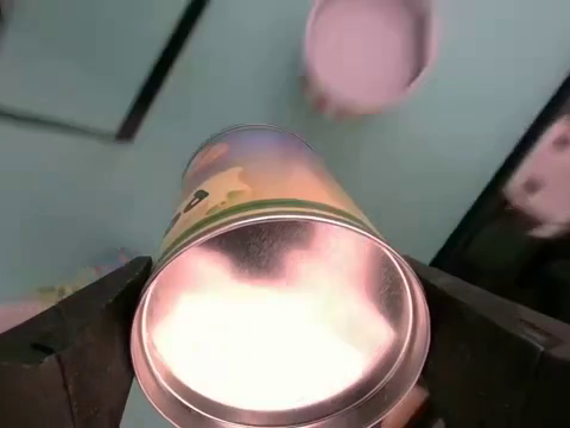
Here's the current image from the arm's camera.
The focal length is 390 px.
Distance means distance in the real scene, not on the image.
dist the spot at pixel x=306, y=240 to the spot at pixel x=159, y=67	20 centimeters
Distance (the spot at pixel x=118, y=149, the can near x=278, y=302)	21 centimeters
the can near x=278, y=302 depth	8 centimeters
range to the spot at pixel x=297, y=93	24 centimeters
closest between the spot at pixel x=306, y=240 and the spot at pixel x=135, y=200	the spot at pixel x=306, y=240
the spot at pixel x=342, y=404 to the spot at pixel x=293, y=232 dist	5 centimeters
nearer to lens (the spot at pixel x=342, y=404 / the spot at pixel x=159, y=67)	the spot at pixel x=342, y=404
